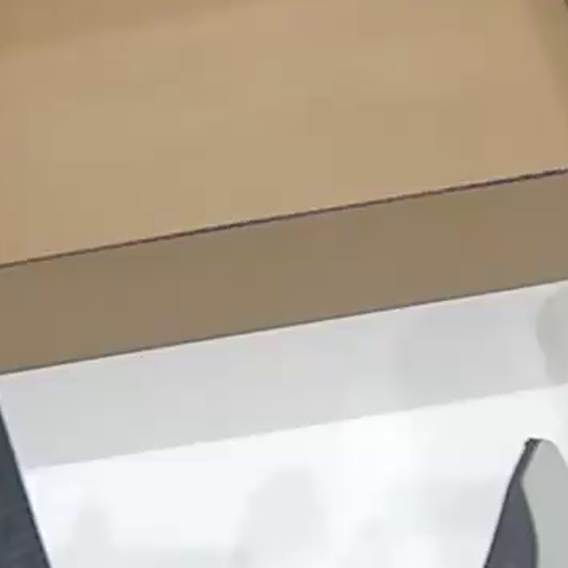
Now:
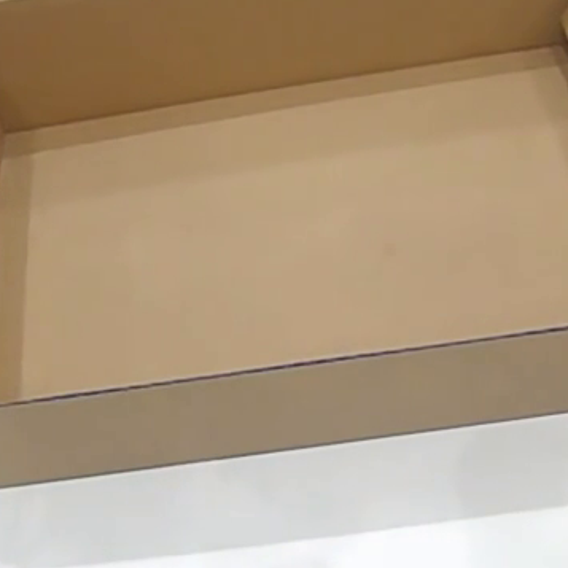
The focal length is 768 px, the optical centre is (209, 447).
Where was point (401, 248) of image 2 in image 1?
[335, 106]
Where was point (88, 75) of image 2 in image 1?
out of view
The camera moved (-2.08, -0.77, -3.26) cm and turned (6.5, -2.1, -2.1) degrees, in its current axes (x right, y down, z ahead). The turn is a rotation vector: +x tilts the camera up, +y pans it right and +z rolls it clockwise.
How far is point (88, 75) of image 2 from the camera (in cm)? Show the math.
Same point in image 1: out of view, so can't triangulate
Estimated depth ≈ 35.9 cm
